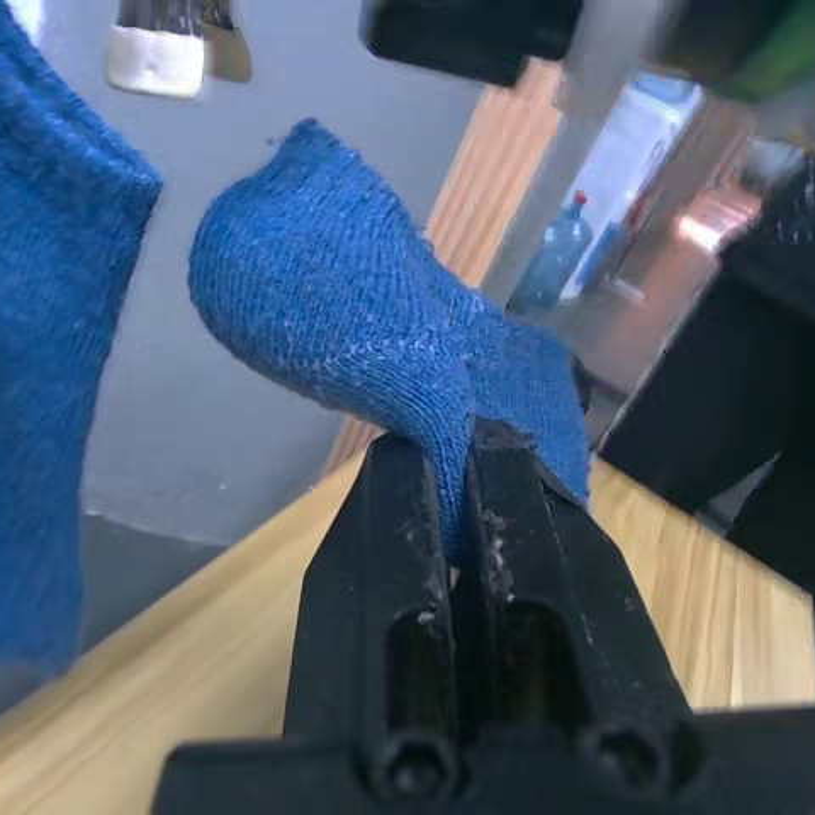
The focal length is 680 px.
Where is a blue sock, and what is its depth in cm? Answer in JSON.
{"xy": [304, 284], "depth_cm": 9.0}
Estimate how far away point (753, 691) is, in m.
0.344
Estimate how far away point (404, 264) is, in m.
0.101
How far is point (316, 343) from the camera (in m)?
0.089
